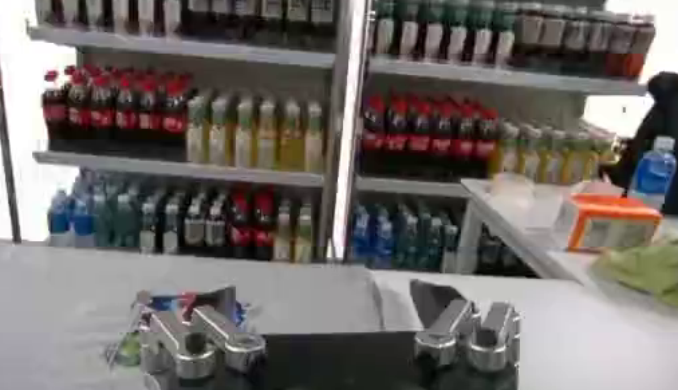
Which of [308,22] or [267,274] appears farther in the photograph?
[308,22]

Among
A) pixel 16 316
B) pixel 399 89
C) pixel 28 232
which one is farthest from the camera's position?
pixel 28 232

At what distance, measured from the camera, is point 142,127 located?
1.303 meters

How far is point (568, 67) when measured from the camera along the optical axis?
1.406 metres

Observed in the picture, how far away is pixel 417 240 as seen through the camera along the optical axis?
1.473 metres

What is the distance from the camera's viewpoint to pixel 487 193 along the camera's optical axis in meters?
1.143

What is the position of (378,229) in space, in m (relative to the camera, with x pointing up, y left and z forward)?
(-0.113, -0.127, 1.450)

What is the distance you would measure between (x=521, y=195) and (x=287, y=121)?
685 mm

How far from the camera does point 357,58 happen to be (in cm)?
116.6

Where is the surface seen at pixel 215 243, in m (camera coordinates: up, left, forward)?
(-0.155, 0.401, 1.413)

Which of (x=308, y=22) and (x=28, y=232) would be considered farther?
(x=28, y=232)

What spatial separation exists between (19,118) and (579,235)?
2.148m

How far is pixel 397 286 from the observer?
24.78 inches

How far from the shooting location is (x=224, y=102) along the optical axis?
52.79 inches

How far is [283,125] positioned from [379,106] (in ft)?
0.987

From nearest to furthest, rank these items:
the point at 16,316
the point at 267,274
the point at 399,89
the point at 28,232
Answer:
the point at 16,316, the point at 267,274, the point at 399,89, the point at 28,232

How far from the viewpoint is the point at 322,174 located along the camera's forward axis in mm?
1383

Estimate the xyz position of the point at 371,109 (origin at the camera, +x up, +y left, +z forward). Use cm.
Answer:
(26.0, -9.8, 136.2)

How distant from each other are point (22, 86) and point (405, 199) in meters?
1.676

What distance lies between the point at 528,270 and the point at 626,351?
1.017 metres

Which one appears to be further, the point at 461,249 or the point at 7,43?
the point at 7,43

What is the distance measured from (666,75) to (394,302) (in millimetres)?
1085

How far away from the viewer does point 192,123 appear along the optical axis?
131.5cm
